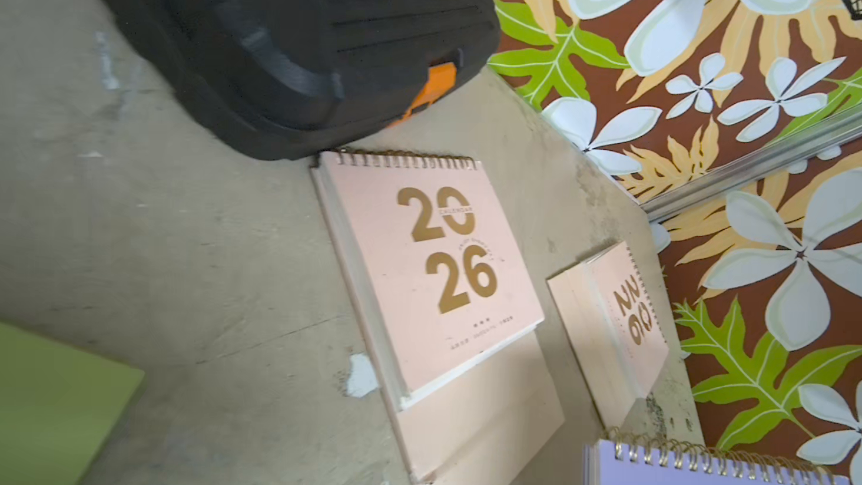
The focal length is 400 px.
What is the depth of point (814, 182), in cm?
56.9
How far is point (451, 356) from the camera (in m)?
0.22
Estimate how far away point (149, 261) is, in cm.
14.3
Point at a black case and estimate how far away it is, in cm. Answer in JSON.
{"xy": [308, 25], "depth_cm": 16.6}
